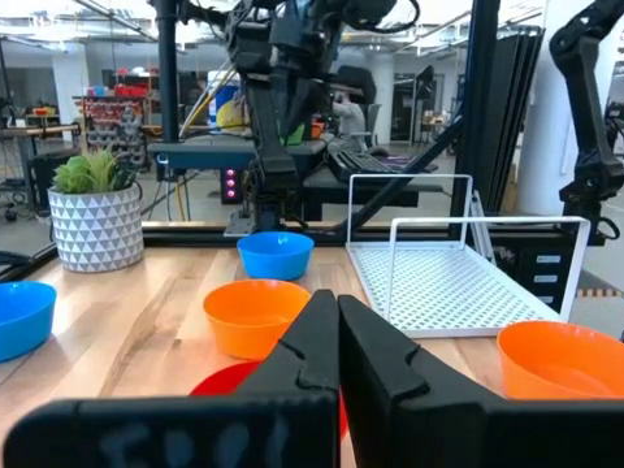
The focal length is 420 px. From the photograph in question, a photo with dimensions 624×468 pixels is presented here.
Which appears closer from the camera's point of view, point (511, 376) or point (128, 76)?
point (511, 376)

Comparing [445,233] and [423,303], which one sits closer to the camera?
[423,303]

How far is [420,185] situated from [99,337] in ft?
2.166

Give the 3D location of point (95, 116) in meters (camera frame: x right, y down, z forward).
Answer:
(-2.338, -1.272, 4.483)

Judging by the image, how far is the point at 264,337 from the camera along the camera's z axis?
0.421 metres

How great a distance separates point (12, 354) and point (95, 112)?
4.749 meters

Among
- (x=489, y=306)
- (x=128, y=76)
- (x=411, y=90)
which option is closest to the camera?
(x=489, y=306)

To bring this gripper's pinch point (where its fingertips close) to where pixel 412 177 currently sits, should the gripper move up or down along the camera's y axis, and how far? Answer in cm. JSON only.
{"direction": "up", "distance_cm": 13.0}

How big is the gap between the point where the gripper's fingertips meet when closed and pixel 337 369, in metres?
0.043

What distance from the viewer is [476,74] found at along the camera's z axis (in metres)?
0.761

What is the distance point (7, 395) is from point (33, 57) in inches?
208.17

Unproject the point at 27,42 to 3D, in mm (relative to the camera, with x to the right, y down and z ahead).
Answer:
(-3018, -2039, 4381)

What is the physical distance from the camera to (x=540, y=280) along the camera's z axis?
3.114ft

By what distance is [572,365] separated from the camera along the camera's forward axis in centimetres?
40.0

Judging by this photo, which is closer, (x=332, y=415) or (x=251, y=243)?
(x=332, y=415)

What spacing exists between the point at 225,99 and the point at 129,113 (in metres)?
3.523

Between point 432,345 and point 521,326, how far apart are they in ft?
0.300

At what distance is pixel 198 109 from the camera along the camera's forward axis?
4.506ft

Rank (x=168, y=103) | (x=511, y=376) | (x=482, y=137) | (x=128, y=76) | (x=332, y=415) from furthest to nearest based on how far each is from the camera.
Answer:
(x=128, y=76) > (x=168, y=103) > (x=482, y=137) > (x=511, y=376) > (x=332, y=415)

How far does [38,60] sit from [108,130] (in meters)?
1.045

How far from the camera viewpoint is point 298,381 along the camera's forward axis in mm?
62

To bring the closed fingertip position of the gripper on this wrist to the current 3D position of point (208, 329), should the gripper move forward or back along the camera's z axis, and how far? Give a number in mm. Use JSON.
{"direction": "forward", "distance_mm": 366}

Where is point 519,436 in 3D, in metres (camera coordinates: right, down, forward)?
(0.018, 0.018, 0.037)

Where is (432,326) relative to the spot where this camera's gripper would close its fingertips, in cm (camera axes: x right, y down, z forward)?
(13.2, 8.8, 38.0)

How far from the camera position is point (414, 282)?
614 millimetres

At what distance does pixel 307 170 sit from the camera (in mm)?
1186

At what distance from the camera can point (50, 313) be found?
0.455 meters
